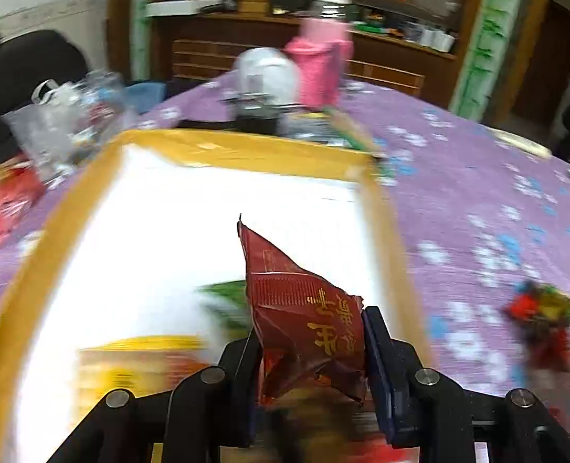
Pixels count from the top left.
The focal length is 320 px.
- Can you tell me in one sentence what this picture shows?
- A black gripper holds a small shiny wrapped packet over an open box with a few items in it, on a table with a purple flowered covering.
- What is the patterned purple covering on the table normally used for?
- Protecting and decorating a table
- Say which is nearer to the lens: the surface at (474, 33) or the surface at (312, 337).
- The surface at (312, 337).
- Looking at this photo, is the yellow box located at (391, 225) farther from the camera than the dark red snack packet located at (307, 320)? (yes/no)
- Yes.
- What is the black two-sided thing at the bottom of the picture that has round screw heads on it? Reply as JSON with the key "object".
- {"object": "gripper"}
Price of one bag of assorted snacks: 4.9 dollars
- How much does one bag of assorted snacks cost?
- 4.9 dollars
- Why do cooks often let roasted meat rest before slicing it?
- Resting helps the meat keep more of its juices when it is cut.
